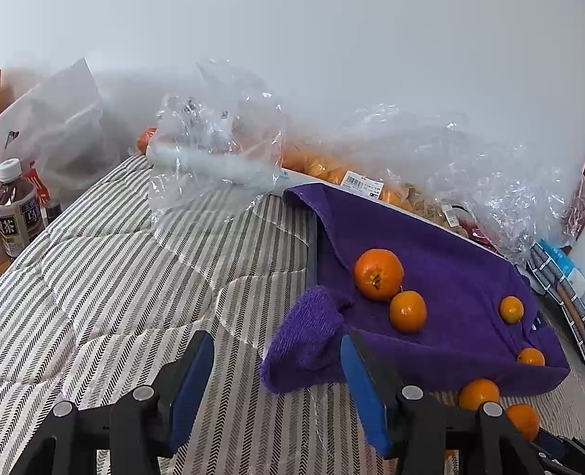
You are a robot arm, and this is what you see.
depth reading for pixel (62, 329) (inches): 5
pixel (151, 321) camera distance (inches): 6
pixel (151, 321) to pixel (154, 237) dist (inches): 4
camera-to-pixel (106, 163) distance (inches): 15
more distant of pixel (154, 237) / pixel (377, 426): pixel (154, 237)
pixel (47, 255) depth estimate (inches): 7
